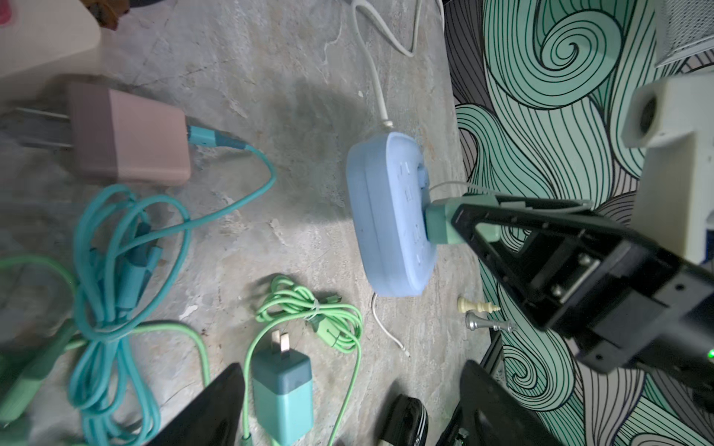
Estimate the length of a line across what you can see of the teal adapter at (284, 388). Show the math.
Actual size ≈ 4.1 cm
Opposite edges: (253, 391), (312, 386)
Size in pixels = √((312 − 253)² + (391 − 386)²) = 59 px
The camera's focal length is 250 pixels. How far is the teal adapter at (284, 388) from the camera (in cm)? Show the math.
Distance = focal length × actual size / size in pixels = 250 × 4.1 / 59 = 17.4 cm
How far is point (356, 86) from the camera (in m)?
0.297
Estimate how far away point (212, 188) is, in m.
0.174
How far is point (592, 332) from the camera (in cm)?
13.1
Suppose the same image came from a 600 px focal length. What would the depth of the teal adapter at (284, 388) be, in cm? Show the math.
Distance = focal length × actual size / size in pixels = 600 × 4.1 / 59 = 41.7 cm
